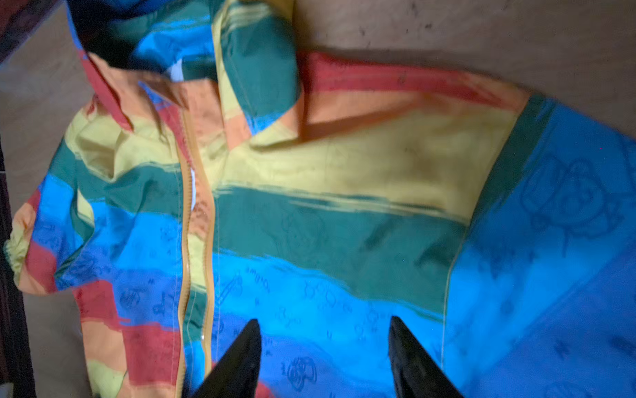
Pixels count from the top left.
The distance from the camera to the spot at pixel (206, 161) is 19.0 cm.
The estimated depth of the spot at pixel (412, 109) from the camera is 13.6 cm.
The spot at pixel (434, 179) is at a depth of 13.2 cm.
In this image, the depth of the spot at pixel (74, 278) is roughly 30.8 cm.
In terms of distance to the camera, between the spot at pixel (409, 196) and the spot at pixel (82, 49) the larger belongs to the spot at pixel (82, 49).
